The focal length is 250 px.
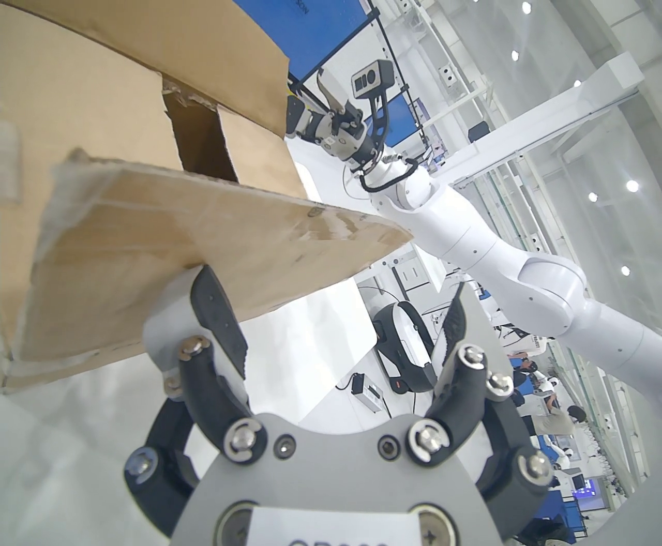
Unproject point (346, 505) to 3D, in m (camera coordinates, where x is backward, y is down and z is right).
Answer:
(-0.051, 0.050, 0.002)

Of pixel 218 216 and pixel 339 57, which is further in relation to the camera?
pixel 339 57

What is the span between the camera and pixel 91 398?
0.21m

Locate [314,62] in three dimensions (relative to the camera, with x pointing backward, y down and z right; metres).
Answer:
(-2.487, -2.209, -0.242)

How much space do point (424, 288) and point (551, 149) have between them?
5.41 m

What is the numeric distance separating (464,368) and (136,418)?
30.8 centimetres

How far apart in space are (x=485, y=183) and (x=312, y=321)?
24.049 feet

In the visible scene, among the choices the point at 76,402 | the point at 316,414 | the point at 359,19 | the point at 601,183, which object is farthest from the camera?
the point at 601,183

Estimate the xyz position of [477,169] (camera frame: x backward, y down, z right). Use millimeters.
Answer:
(-5299, -2275, 3065)

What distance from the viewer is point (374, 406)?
1.55 metres

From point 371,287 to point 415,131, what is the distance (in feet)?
11.94

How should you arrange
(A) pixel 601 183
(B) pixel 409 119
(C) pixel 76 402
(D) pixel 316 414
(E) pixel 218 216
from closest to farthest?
1. (E) pixel 218 216
2. (C) pixel 76 402
3. (D) pixel 316 414
4. (B) pixel 409 119
5. (A) pixel 601 183

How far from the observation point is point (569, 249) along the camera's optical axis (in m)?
5.32

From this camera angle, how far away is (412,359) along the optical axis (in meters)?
1.77

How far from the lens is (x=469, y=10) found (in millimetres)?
4494

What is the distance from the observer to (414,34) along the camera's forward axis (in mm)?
4752

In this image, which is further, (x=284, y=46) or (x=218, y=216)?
(x=284, y=46)

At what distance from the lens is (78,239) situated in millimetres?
60

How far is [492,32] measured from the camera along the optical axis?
14.739 ft

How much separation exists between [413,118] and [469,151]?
6.506 feet

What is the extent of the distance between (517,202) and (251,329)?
7.53 m

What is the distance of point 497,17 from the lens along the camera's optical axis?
4.31m

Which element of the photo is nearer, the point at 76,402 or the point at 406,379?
the point at 76,402
